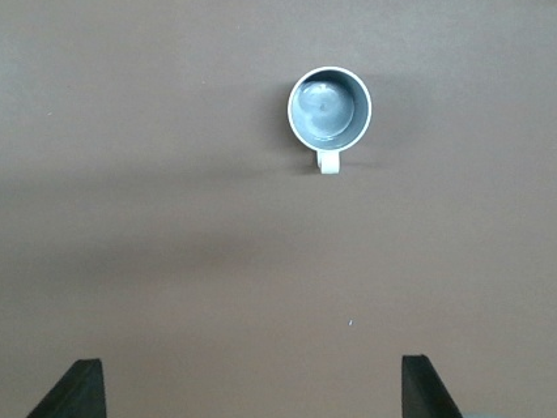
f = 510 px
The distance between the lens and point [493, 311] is 0.629 metres.
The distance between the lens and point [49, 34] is 0.569 metres.
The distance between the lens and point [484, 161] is 0.586 metres.
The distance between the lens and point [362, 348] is 0.645 metres.
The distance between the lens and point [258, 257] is 0.622 metres.
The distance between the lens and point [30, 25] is 0.567 metres.
